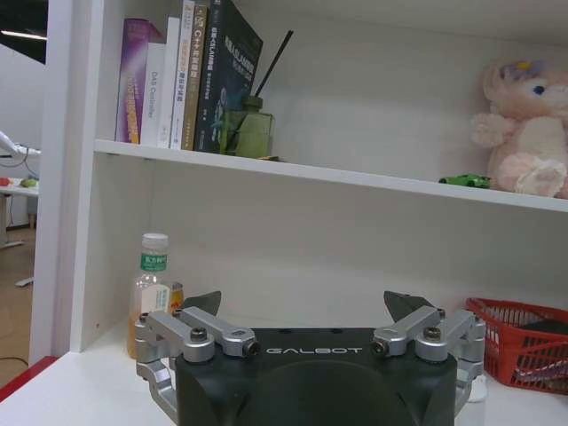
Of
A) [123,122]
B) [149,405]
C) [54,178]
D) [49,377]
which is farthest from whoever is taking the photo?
[54,178]

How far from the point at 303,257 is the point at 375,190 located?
218mm

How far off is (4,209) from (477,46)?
4.264m

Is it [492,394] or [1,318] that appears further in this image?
[1,318]

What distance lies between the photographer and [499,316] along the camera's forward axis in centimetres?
78.1

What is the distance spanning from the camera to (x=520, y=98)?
2.147ft

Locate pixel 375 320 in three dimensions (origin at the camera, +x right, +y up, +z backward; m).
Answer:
(0.204, -0.233, -0.793)

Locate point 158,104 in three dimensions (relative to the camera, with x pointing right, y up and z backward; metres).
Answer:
(-0.212, 0.190, -0.579)

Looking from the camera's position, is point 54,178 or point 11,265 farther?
point 11,265

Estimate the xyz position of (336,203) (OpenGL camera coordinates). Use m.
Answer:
(0.112, 0.032, -0.773)

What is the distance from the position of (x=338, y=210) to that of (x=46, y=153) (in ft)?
2.165

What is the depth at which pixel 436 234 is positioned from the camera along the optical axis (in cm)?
77.5

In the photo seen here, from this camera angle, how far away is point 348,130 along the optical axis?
0.754 metres

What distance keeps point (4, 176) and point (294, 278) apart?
12.353 ft

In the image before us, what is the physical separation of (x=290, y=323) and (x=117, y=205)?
442 mm

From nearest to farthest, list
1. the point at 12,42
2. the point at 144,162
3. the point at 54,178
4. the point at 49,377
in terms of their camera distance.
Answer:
the point at 49,377 → the point at 144,162 → the point at 54,178 → the point at 12,42

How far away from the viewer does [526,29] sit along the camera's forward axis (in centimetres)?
67.4

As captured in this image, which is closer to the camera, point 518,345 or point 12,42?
point 518,345

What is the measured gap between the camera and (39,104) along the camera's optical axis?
4.119m

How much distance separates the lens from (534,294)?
0.785m

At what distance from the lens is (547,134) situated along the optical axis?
2.069 ft

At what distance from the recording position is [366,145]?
75.7 cm
